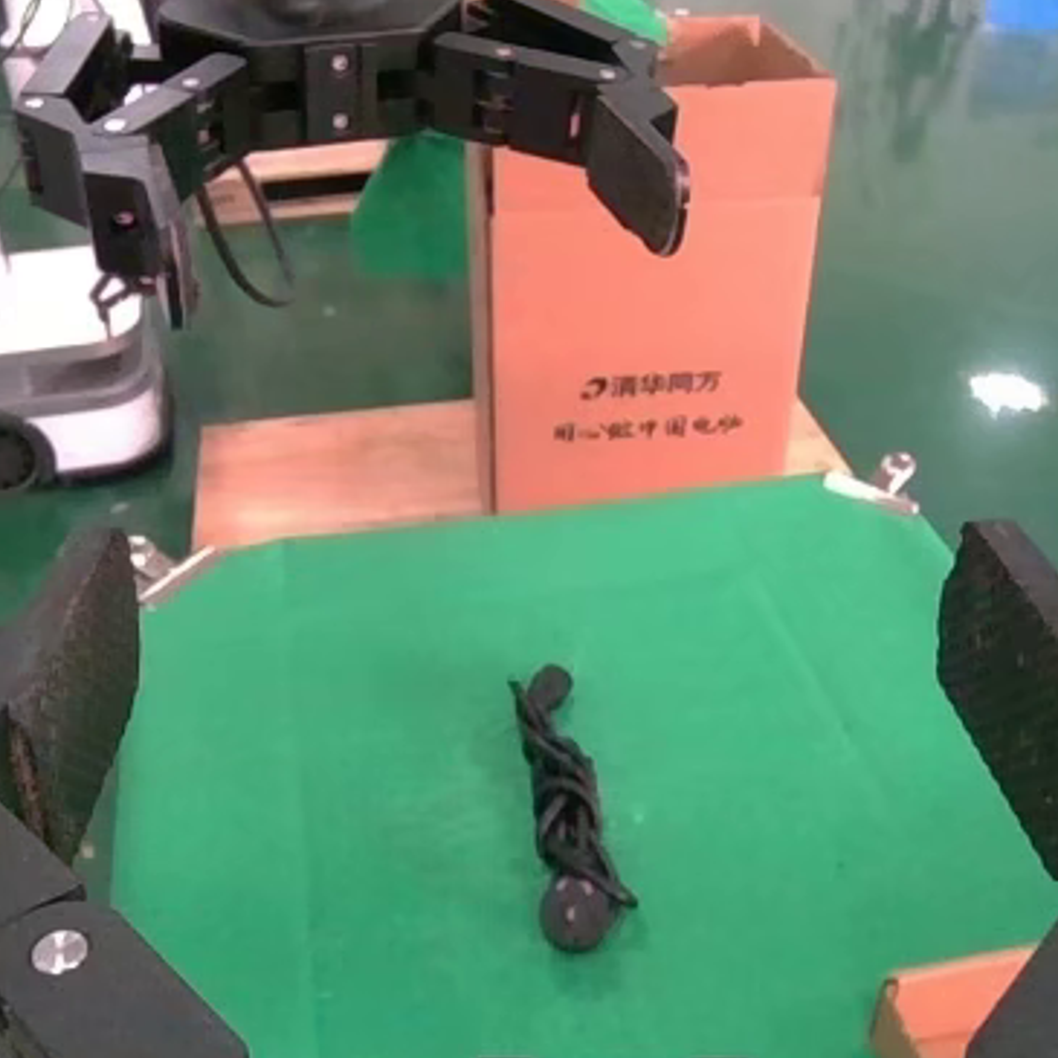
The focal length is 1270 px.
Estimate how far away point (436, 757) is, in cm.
75.5
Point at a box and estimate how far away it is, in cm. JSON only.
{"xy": [633, 343], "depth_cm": 148.8}
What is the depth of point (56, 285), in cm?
213.1
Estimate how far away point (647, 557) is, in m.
0.905
